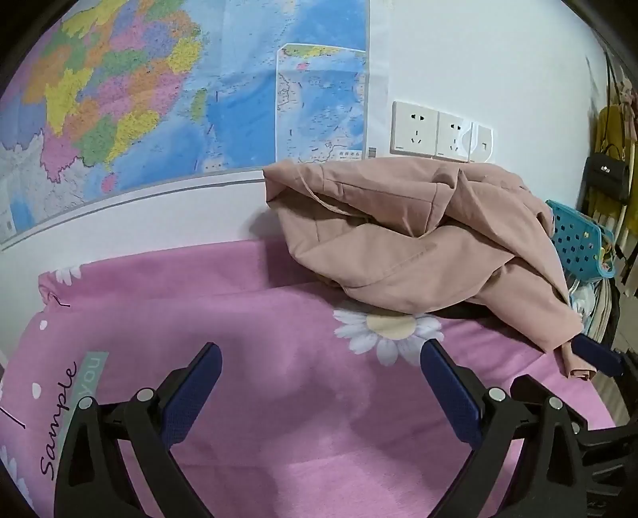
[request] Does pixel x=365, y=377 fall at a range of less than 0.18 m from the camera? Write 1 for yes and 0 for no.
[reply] 0
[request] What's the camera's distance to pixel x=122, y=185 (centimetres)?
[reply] 30.4 cm
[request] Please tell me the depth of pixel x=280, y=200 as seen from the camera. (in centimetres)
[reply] 29.9 cm
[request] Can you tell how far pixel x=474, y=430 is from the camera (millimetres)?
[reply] 61 mm
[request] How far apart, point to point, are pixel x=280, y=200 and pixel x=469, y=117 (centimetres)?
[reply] 42.0 cm
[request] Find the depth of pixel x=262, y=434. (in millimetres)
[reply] 186 mm
